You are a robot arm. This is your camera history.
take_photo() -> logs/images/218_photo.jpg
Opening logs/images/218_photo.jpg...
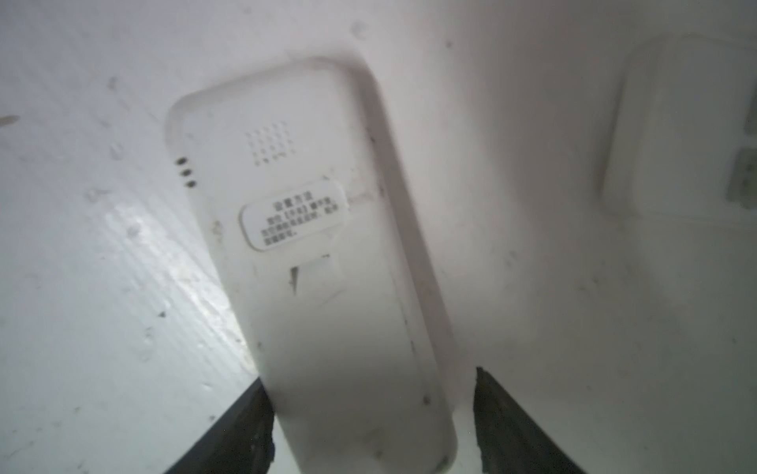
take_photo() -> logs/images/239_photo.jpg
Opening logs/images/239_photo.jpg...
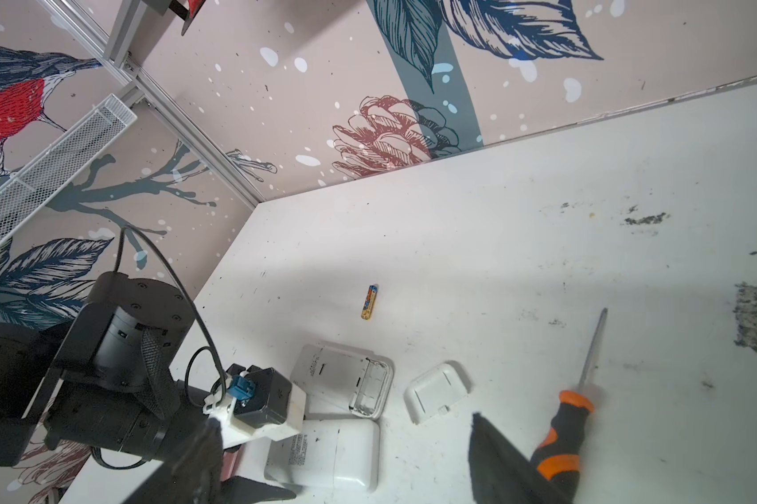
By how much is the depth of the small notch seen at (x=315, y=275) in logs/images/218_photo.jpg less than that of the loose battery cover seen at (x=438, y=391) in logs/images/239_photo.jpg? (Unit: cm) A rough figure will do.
19
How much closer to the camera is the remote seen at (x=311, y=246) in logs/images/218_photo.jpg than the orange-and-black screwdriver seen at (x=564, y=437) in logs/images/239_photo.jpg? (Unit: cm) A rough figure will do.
12
